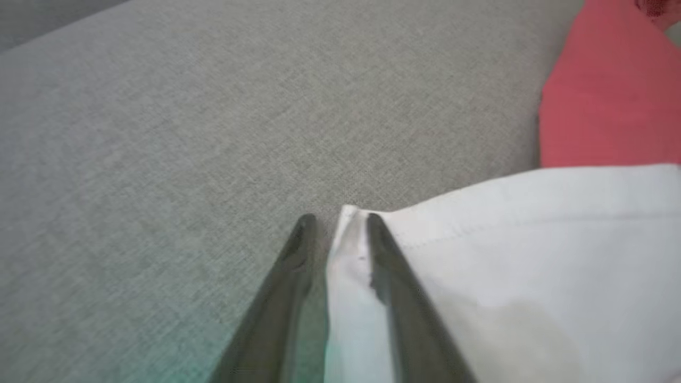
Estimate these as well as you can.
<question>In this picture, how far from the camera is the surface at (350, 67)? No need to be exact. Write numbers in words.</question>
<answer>Fourteen centimetres.</answer>
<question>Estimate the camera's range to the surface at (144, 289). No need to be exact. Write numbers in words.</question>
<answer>Eight centimetres.</answer>
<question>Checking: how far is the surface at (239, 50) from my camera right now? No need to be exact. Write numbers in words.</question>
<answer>Thirteen centimetres.</answer>
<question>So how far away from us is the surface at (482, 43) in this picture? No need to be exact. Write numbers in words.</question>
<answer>Seventeen centimetres.</answer>
